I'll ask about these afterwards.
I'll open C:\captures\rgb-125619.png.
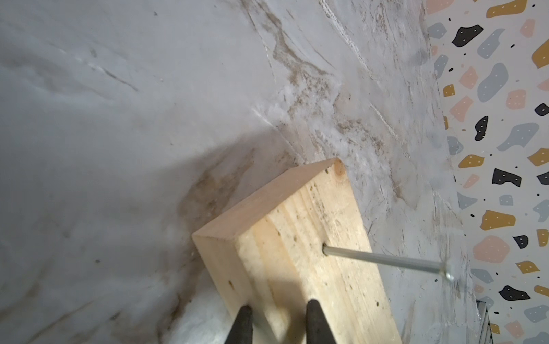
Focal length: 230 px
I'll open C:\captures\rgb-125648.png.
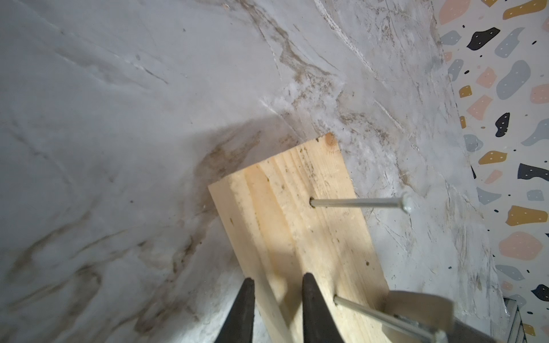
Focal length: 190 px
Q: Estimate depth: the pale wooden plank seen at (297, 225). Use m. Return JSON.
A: {"value_m": 0.098}
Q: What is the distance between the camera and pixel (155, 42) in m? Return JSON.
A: {"value_m": 0.111}
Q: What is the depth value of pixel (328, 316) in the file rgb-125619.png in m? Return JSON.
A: {"value_m": 0.099}
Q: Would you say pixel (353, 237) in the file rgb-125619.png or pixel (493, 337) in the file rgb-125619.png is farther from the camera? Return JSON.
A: {"value": "pixel (493, 337) in the file rgb-125619.png"}
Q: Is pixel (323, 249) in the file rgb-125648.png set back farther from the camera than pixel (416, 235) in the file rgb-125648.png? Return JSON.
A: {"value": false}
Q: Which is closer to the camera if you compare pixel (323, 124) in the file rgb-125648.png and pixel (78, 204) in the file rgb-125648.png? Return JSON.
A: {"value": "pixel (78, 204) in the file rgb-125648.png"}
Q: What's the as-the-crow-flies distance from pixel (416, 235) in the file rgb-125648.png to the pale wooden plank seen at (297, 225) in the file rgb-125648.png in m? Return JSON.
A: {"value_m": 0.219}
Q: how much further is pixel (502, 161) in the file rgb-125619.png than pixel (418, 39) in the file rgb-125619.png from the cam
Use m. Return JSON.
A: {"value_m": 0.061}
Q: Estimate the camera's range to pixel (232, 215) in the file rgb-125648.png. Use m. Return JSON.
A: {"value_m": 0.095}
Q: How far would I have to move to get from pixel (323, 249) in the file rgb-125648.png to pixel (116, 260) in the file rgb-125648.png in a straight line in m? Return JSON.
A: {"value_m": 0.102}
